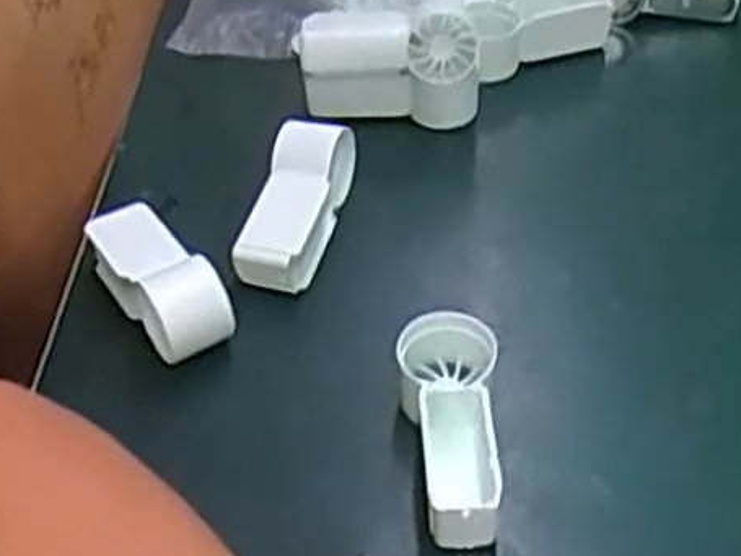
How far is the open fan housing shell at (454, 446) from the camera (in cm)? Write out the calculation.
Edge pixels: (445, 311), (453, 550)
Actual size ≈ 9.6 cm
Size in the image = sqrt((453 - 445)^2 + (550 - 311)^2) = 239 px
Focal length ≈ 1130 px
Distance from the camera = focal length * actual size / size in the image = 1130 * 9.6 / 239 = 45.4 cm
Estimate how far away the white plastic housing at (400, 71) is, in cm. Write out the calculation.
Edge pixels: (300, 69), (479, 69)
Actual size ≈ 9.7 cm
Size in the image = 479 - 300 = 179 px
Distance from the camera = focal length * actual size / size in the image = 1130 * 9.7 / 179 = 61.2 cm
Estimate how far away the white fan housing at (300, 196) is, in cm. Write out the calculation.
Edge pixels: (329, 122), (263, 289)
Actual size ≈ 8.7 cm
Size in the image = sqrt((329 - 263)^2 + (289 - 122)^2) = 180 px
Distance from the camera = focal length * actual size / size in the image = 1130 * 8.7 / 180 = 54.6 cm
